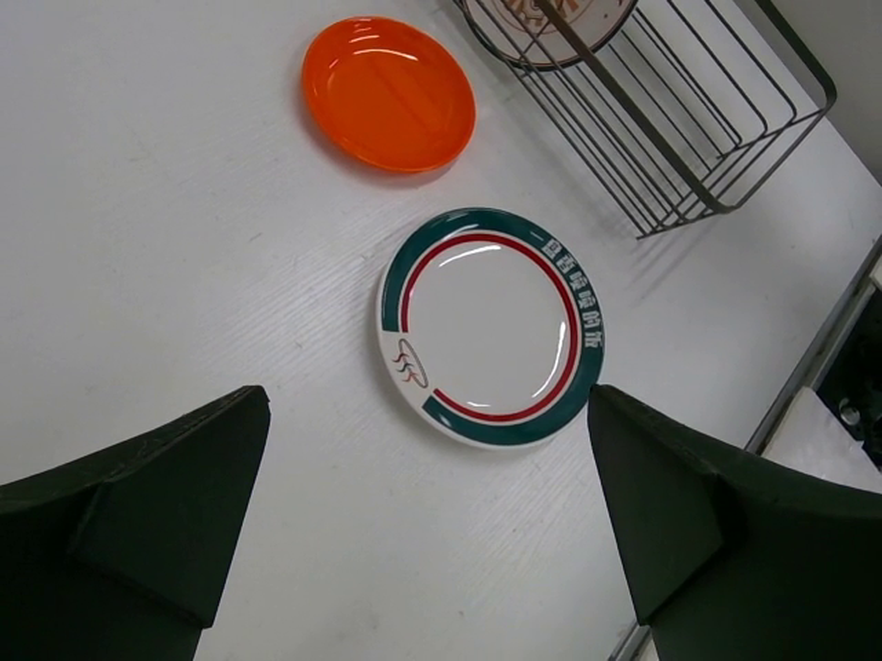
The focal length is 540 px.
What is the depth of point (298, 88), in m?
0.443
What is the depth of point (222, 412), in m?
0.121
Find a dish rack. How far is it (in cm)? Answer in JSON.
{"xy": [684, 113], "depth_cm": 60.0}
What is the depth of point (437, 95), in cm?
48.2
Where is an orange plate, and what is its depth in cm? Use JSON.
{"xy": [387, 92], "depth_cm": 46.5}
